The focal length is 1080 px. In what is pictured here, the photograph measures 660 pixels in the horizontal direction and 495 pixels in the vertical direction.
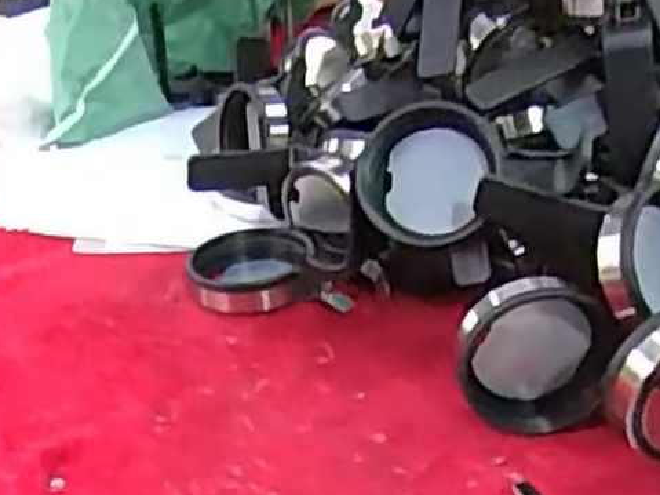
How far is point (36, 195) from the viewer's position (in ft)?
2.443

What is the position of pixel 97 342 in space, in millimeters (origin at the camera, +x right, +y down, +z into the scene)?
(-120, 49, 549)

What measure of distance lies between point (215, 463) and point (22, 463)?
83mm

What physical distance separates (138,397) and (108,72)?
1.145ft

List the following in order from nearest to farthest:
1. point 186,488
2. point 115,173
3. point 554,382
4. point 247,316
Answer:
point 186,488, point 554,382, point 247,316, point 115,173

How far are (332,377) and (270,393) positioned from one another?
0.103 ft

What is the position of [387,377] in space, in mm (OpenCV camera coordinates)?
(28, 62, 520)

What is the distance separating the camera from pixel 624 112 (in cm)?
53.5

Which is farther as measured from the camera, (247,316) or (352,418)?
(247,316)

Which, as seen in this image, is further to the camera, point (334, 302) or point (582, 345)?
point (334, 302)

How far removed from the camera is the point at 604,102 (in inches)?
20.87

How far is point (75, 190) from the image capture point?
2.461ft

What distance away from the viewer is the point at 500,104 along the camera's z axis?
1.825 ft

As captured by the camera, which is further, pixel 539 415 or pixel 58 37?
pixel 58 37

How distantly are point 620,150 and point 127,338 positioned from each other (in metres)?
0.265

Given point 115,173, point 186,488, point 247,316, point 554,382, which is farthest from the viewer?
point 115,173

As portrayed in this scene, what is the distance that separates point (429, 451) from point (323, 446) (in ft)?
0.151

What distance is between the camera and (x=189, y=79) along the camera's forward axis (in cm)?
84.6

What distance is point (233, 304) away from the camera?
565mm

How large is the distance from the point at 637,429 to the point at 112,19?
49.5cm

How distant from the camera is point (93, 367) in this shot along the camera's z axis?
52.7cm

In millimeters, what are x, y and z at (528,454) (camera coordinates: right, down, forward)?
(86, 90, 477)

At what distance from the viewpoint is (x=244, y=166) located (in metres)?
0.605
